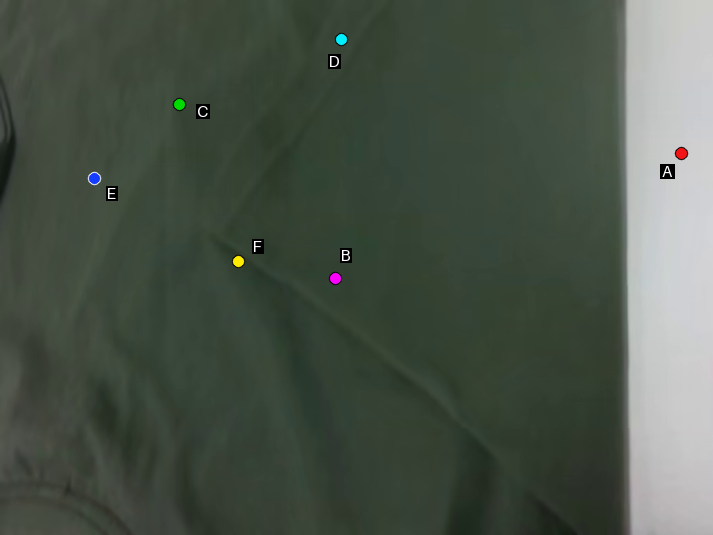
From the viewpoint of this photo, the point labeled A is 21.1cm away.
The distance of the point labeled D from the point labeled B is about 10.6cm.
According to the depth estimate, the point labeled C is 33.3cm from the camera.
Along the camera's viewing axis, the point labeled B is 25.9cm out.
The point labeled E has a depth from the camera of 35.4cm.
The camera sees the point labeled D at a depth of 28.8cm.
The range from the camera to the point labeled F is 28.7cm.
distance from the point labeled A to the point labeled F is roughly 17.2cm
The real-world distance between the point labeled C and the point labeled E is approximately 6.3cm.
